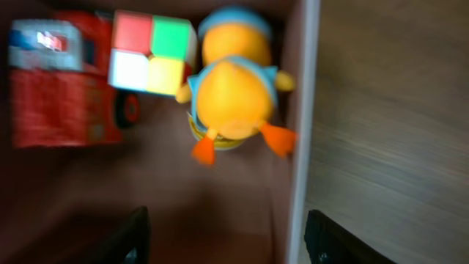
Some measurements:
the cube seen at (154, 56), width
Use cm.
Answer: 5.5 cm.
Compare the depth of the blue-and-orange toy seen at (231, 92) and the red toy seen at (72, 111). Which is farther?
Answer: The red toy.
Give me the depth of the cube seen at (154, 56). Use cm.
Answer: 16.0 cm.
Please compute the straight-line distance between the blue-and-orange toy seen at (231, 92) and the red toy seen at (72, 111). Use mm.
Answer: 106 mm.
